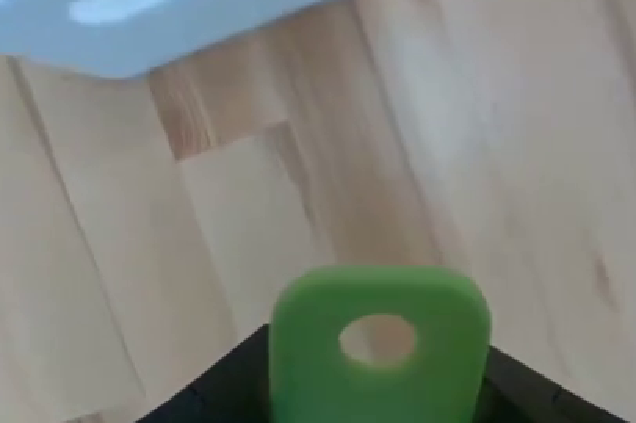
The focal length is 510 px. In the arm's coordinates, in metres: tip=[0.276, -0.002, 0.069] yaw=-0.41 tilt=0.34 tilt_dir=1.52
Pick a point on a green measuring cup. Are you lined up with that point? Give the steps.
Green measuring cup: at (378, 387)
Where the gripper would land: (353, 346)
Error right in the image: about 0.005 m
Error up in the image: about 0.000 m
Image right, in the arm's axes = (cos(yaw), sin(yaw)) = (cos(-0.41), sin(-0.41)) = (0.917, -0.399)
Image up, in the arm's axes = (-sin(yaw), cos(yaw)) = (0.399, 0.917)
Move = error right * image right + error up * image up = 0.005 * (0.917, -0.399) + 0.000 * (0.399, 0.917) = (0.005, -0.002) m
Goal = tip + move = (0.276, -0.002) + (0.005, -0.002) = (0.281, -0.004) m
Length of the move = sqrt(0.005^2 + (-0.002)^2) = 0.005 m
Lined up (within 0.02 m)? 0.005 < 0.02, so yes
